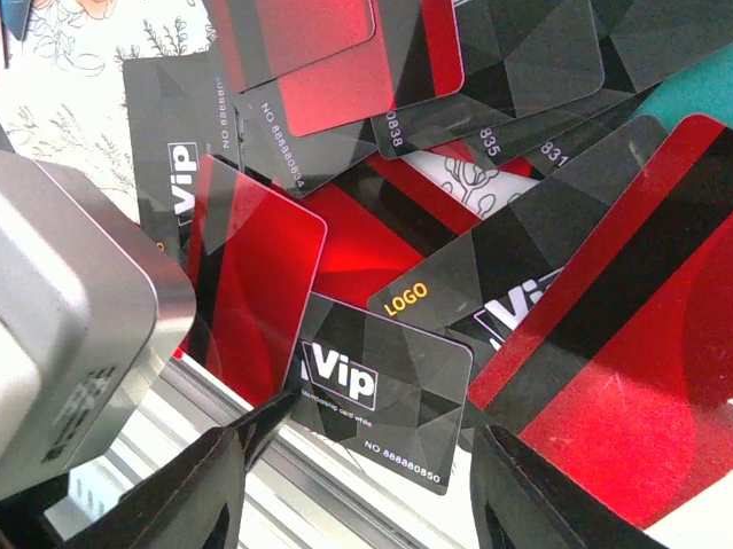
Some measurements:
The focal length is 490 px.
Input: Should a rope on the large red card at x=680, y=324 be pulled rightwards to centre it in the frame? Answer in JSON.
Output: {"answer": "no"}
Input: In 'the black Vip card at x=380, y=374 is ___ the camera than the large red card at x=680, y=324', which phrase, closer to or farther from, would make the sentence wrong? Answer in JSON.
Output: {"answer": "closer to"}
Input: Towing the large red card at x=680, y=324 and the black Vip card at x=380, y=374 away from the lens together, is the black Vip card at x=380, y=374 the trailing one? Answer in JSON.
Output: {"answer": "no"}
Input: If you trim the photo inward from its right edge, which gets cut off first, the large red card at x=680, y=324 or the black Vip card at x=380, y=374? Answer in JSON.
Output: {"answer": "the large red card"}
